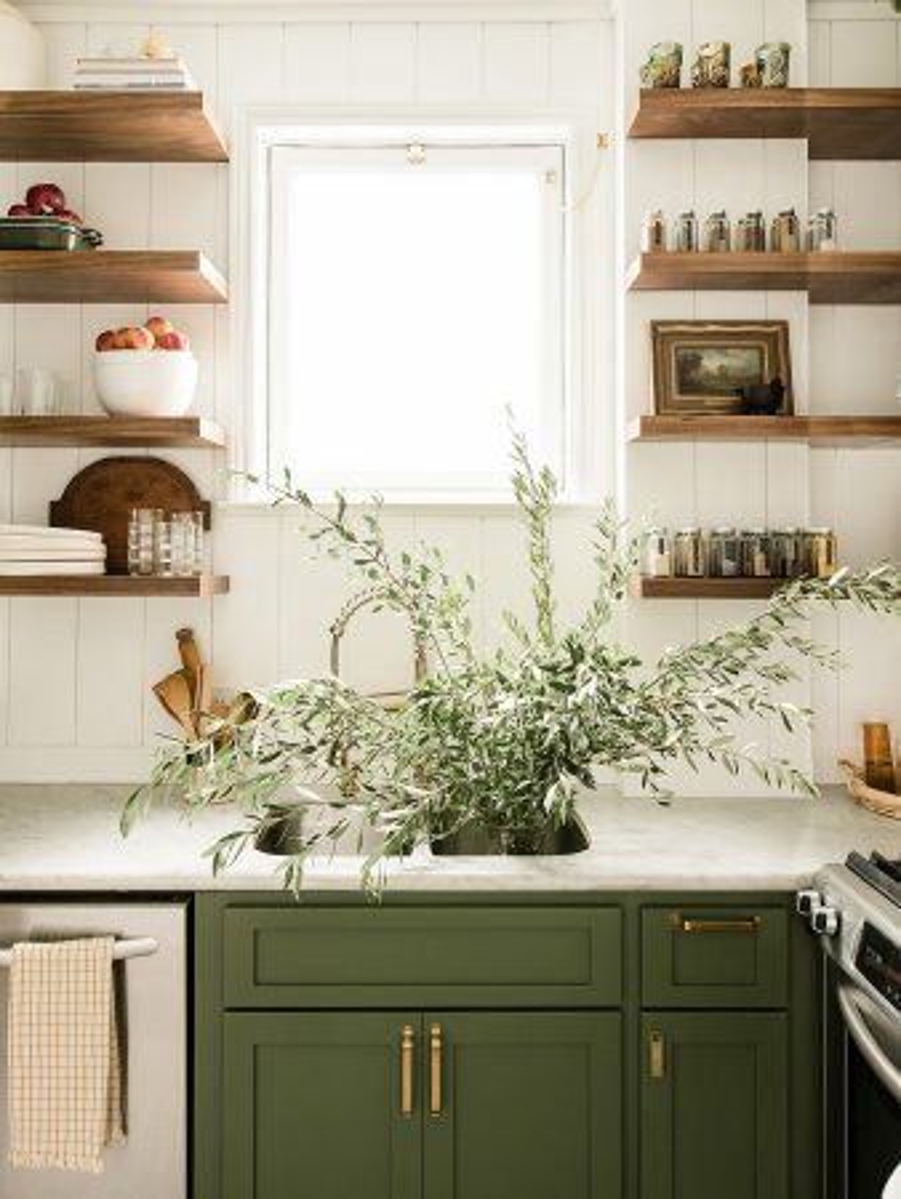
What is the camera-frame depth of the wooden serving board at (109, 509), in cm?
271.1
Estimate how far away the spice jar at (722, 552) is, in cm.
246.7
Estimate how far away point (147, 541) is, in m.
2.53
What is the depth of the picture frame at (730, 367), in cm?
259.6
